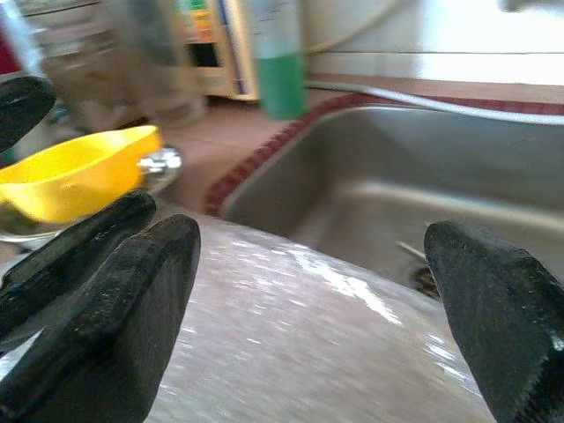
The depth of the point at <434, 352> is 0.166 m.
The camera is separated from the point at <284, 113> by 0.457 m.
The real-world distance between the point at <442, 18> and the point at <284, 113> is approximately 0.239 m.
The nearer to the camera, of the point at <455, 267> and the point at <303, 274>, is the point at <455, 267>.
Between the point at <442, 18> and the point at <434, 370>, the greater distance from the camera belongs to the point at <442, 18>.
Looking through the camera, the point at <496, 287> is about 0.069 m away.
